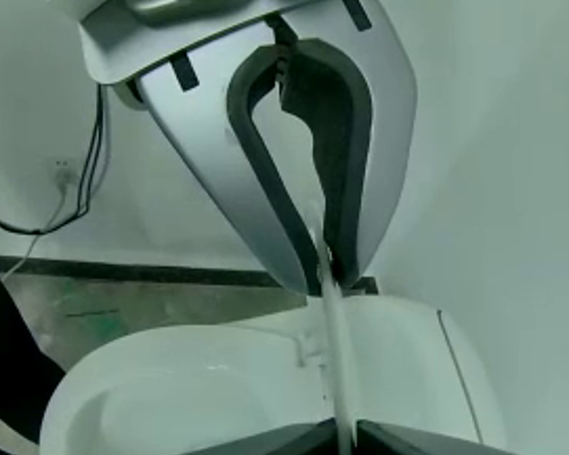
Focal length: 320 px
**Question:** Guess how far the spot at (x=416, y=152) is from the lens. Report lengths in cm. Roughly is fine.
**Answer:** 72cm

**Question:** camera to the spot at (x=427, y=204) distance pls
Report lengths in cm. Roughly is fine.
**Answer:** 86cm

**Question:** the spot at (x=299, y=233) further than 4.9cm from cam
Reply YES or NO.
**Answer:** YES

**Question:** Say the depth of the spot at (x=404, y=282). Report lengths in cm. Roughly is fine.
**Answer:** 94cm

**Question:** What is the true 3D distance from the spot at (x=299, y=233) to the spot at (x=129, y=59), in cm? Roughly is fine.
**Answer:** 9cm

**Question:** What's the camera's distance to the spot at (x=187, y=246), in cm? Roughly is fine.
**Answer:** 94cm

**Question:** what's the real distance the spot at (x=427, y=204) to the spot at (x=416, y=152)
Report lengths in cm. Roughly is fine.
**Answer:** 20cm

